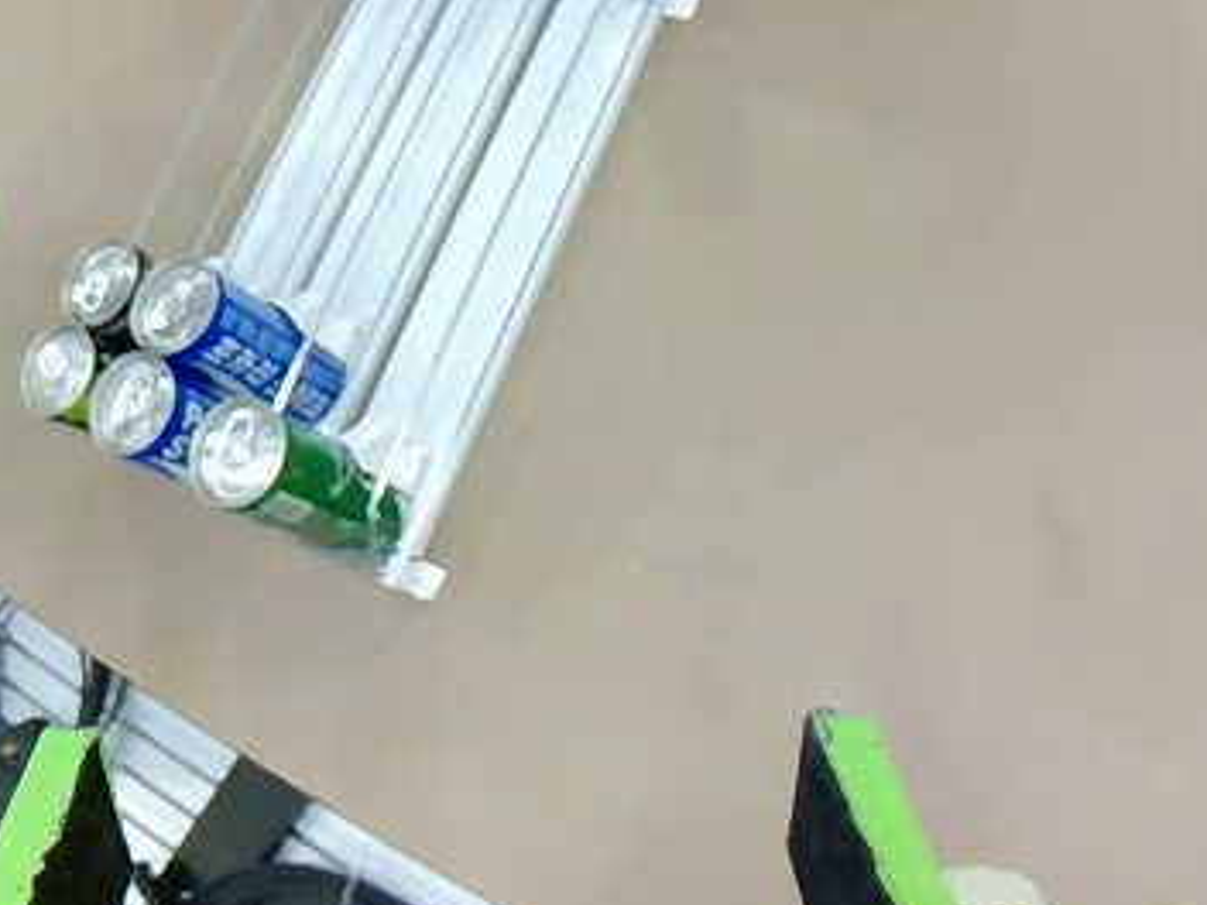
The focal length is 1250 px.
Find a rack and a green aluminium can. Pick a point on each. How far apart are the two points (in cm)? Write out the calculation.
Rack: at (409, 203), depth ≈ 73.1 cm
Green aluminium can: at (265, 464), depth ≈ 54.7 cm
Gap across the image ≈ 14.7 cm
Depth gap = 73.1 - 54.7 = 18.4 cm
Straight-line distance = √(gap across the image² + depth gap²) = √(14.7² + 18.4²) = 23.6 cm
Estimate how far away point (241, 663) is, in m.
0.684
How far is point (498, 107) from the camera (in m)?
0.728
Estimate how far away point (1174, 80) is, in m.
0.577
